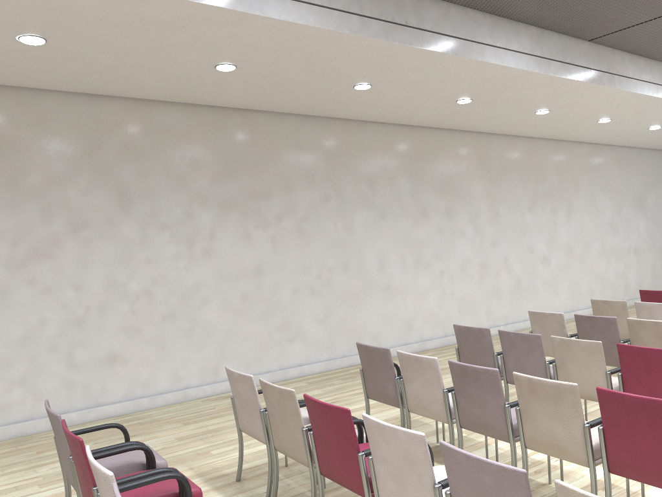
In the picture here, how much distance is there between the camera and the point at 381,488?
2960 mm

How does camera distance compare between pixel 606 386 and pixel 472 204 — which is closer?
pixel 606 386

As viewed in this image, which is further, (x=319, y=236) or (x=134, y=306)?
(x=319, y=236)

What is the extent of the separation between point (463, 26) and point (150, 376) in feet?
16.5

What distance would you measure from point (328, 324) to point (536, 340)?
11.6ft

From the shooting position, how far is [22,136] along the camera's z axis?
5829mm

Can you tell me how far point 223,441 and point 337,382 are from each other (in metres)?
2.21

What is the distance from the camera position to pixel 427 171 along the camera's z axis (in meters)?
9.12

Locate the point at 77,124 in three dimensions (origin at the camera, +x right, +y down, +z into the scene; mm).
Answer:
(-2710, -1331, 6138)

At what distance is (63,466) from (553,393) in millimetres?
2979

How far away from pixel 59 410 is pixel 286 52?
4.30 meters

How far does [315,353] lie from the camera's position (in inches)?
308

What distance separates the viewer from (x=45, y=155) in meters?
5.95

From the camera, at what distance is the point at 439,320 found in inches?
363

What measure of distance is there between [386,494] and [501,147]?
329 inches

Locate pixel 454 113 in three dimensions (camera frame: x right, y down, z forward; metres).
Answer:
(1.77, -1.93, 8.19)

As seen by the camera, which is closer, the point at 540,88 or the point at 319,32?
the point at 319,32

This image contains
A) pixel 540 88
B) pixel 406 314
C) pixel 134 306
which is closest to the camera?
pixel 134 306

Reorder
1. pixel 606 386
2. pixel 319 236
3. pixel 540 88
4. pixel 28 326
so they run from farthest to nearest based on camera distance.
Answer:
pixel 319 236 → pixel 540 88 → pixel 28 326 → pixel 606 386

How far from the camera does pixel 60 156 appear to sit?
603 centimetres

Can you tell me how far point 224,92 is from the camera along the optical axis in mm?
6419

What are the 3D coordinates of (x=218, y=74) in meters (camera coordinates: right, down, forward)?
(-1.12, -1.74, 5.71)

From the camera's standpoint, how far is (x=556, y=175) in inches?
439
